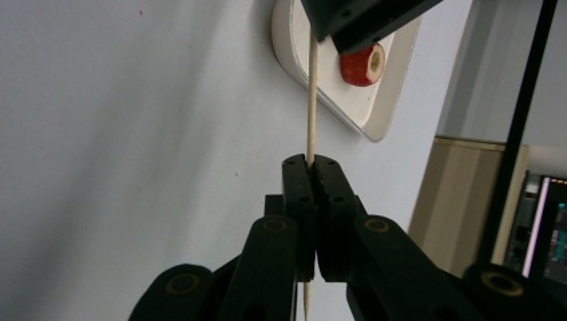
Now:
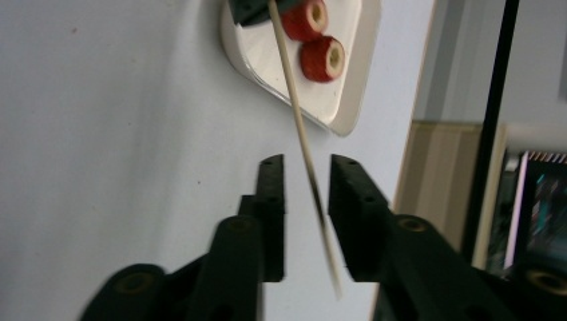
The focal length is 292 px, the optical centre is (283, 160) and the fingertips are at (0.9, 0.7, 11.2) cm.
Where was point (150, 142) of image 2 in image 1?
[196, 130]
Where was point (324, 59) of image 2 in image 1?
[366, 62]
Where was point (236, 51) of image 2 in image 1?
[286, 46]
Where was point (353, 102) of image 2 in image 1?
[386, 108]
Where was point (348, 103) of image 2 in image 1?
[381, 109]
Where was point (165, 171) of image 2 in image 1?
[207, 161]
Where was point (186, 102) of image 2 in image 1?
[233, 93]
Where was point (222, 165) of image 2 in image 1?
[259, 159]
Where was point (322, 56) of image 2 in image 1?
[364, 59]
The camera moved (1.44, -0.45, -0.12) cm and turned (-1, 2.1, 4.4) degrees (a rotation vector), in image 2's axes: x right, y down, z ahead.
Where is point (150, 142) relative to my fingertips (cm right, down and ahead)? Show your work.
In image 1: (196, 130)
Lens distortion: small
Corrected for the turn = (196, 130) rotated by (1, -2.1, -4.4) degrees = (182, 132)
Parallax in x = 182 − 150 = 32 px
Pixels from centre = 182 − 283 = -101 px
Depth = (focal length × move right − pixels from centre × move ahead) / parallax = (292 × 1.44 − (-101) × (-0.12)) / 32 = (420.48 − 12.12) / 32 = 408.36 / 32 = 12.8 cm
Right of the camera = (x − centre x) × depth / focal length = (150 − 283) × 12.8 / 292 = -5.8 cm
Down from the camera = (y − centre y) × depth / focal length = (142 − 160) × 12.8 / 292 = -0.8 cm
Offset = (right, down, depth) − fingertips = (-5.8, -0.8, 12.8) − (0.9, 0.7, 11.2) = (-6.7, -1.5, 1.6) cm
Between the fingers? no
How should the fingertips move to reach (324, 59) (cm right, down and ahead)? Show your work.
In image 1: (366, 62)
Lens distortion: small
Corrected for the turn = (366, 62) rotated by (1, -2.1, -4.4) degrees = (347, 52)
Parallax in x = 347 − 324 = 23 px
Pixels from centre = 347 − 283 = 64 px
Depth = (focal length × move right − pixels from centre × move ahead) / parallax = (292 × 1.44 − 64 × (-0.12)) / 23 = (420.48 − (-7.68)) / 23 = 428.16 / 23 = 18.6 cm
Right of the camera = (x − centre x) × depth / focal length = (324 − 283) × 18.6 / 292 = 2.6 cm
Down from the camera = (y − centre y) × depth / focal length = (59 − 160) × 18.6 / 292 = -6.4 cm
Offset = (right, down, depth) − fingertips = (2.6, -6.4, 18.6) − (0.9, 0.7, 11.2) = (1.7, -7.1, 7.4) cm
Between the fingers? no
